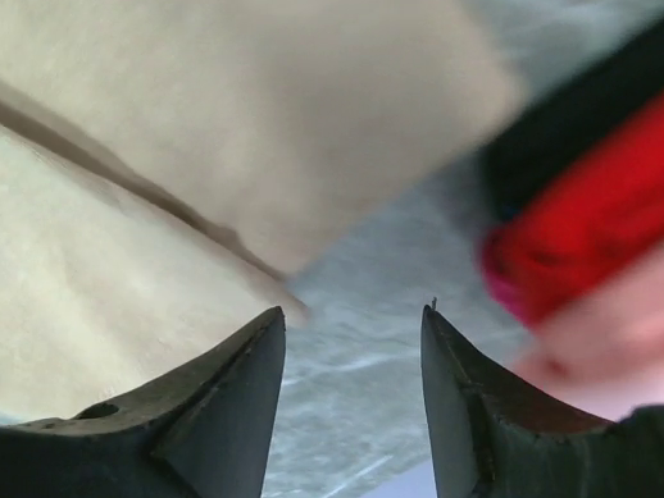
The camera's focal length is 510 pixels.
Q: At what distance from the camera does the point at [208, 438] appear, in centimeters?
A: 8.3 centimeters
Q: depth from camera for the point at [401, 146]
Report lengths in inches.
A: 6.4 inches
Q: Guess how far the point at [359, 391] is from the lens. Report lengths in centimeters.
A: 26.7 centimeters
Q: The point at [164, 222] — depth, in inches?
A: 6.3 inches
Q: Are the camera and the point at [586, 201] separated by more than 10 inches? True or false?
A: false
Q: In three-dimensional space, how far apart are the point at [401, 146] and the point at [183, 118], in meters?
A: 0.067 meters
